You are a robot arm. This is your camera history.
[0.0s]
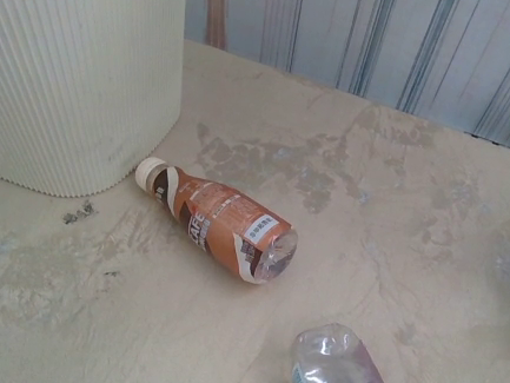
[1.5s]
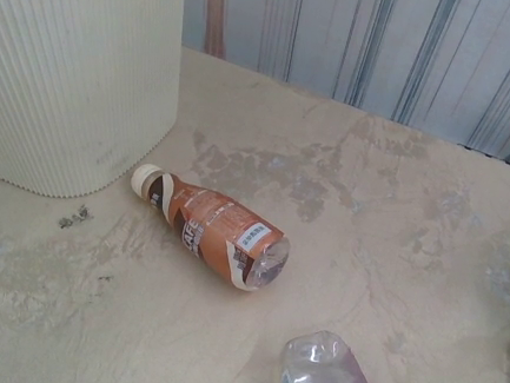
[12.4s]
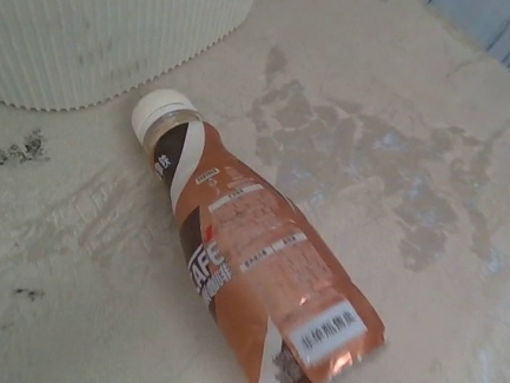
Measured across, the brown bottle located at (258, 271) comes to 5.3 centimetres.
